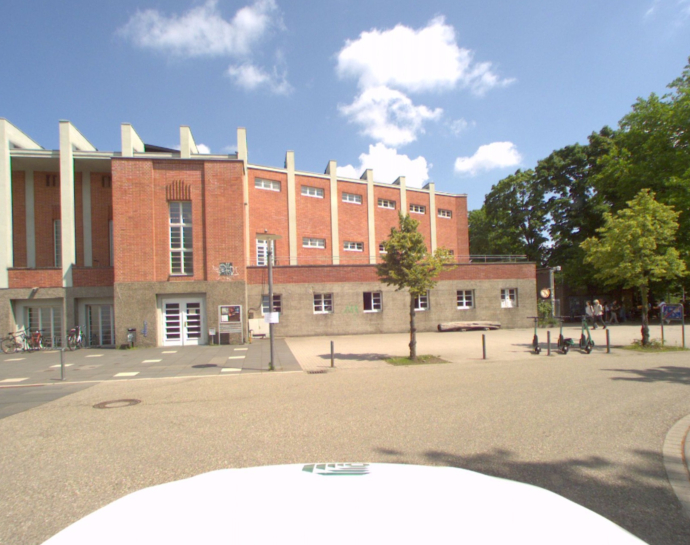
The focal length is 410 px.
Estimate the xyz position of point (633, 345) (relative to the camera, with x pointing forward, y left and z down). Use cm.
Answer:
(1572, -1077, 271)

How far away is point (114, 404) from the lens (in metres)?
7.30

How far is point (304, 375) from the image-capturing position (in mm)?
10546

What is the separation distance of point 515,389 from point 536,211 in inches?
1530

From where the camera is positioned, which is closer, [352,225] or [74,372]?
[74,372]

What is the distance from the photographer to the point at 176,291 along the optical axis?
19.5 metres

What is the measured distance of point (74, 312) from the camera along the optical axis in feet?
67.2

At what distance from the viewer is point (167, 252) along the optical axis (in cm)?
1982

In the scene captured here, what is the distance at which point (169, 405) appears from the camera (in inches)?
276

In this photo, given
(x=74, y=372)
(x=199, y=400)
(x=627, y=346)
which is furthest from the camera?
(x=627, y=346)

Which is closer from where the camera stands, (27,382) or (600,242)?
(27,382)

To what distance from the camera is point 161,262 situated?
64.6 feet

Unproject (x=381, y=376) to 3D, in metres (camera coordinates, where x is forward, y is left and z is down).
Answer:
(10.04, -0.87, 2.53)

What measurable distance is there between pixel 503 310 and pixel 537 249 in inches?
695

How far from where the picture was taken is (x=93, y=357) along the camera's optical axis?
52.5 ft

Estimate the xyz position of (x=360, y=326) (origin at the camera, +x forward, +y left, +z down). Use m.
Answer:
(24.15, -0.89, 3.14)

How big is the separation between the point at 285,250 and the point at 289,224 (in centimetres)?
169

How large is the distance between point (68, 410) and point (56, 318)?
1757cm

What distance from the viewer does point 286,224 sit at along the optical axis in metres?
26.2

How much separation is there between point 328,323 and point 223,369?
39.5 feet

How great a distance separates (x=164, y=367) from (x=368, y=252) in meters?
19.5

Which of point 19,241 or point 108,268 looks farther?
point 19,241

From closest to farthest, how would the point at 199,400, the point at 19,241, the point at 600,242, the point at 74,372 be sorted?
the point at 199,400, the point at 74,372, the point at 600,242, the point at 19,241
